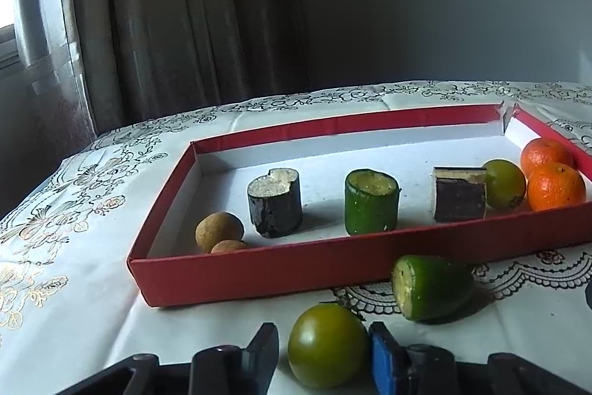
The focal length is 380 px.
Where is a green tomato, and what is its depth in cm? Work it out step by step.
Location: (329, 346)
Opposite edges: (325, 302), (329, 388)
Apparent size = sqrt((329 - 325)^2 + (388 - 302)^2) = 86 px
Physical size ≈ 3.4 cm
Depth = focal length * physical size / apparent size = 380 * 3.4 / 86 = 15.0 cm
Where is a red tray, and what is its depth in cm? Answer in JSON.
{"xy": [386, 263], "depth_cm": 19.2}
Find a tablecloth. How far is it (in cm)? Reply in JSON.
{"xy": [79, 324], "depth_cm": 19.4}
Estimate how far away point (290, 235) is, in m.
0.245
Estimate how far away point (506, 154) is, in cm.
31.8
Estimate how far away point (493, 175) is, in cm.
23.5
